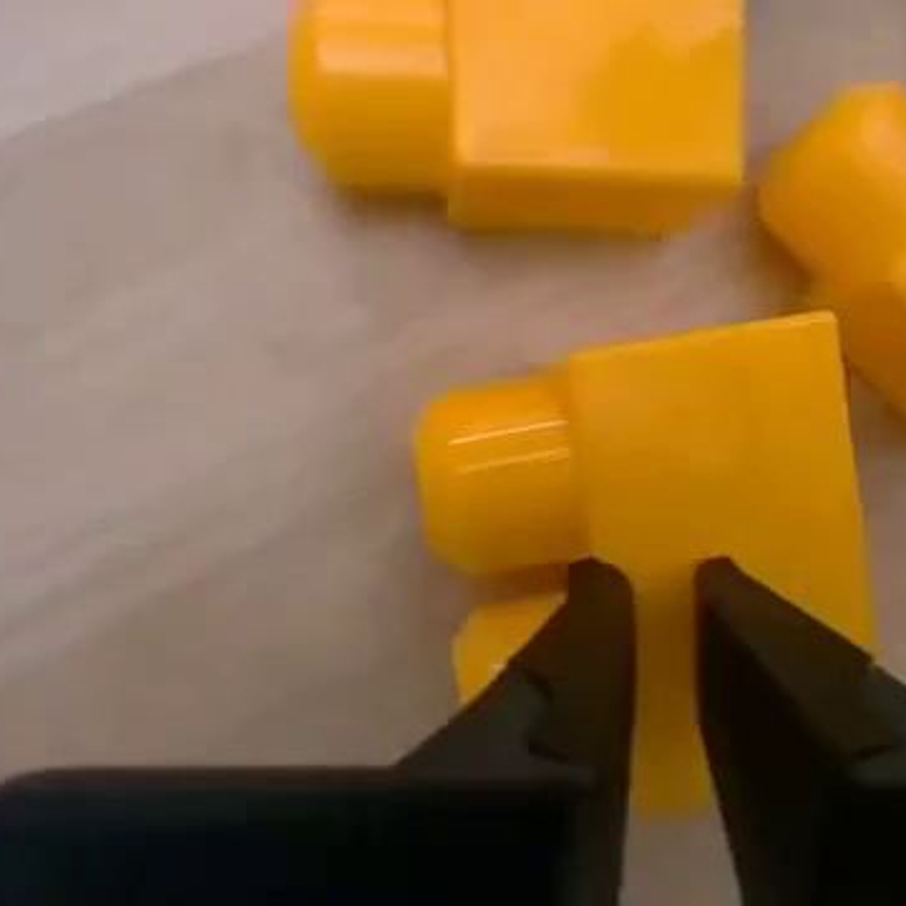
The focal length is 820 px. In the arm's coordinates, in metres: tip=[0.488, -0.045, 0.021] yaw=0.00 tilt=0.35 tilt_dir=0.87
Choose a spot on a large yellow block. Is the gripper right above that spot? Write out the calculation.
Large yellow block: pixel (678, 464)
Going straight down, the gripper lands at: (608, 569)
Gap right in the image ~ 0.000 m
Gap up in the image ~ 0.019 m
Image right, in the arm's axes = (cos(yaw), sin(yaw)) = (cos(0.00), sin(0.00)) = (1.000, 0.000)
Image up, in the arm's axes = (-sin(yaw), cos(yaw)) = (0.000, 1.000)
Move = gap right * image right + gap up * image up = 0.000 * (1.000, 0.000) + 0.019 * (0.000, 1.000) = (0.000, 0.019) m
Target = tip + move = (0.488, -0.045) + (0.000, 0.019) = (0.488, -0.026) m
Distance to move = sqrt(0.000**2 + 0.019**2) = 0.019 m
Lined up (within 0.02 m)? 0.019 < 0.02, so yes
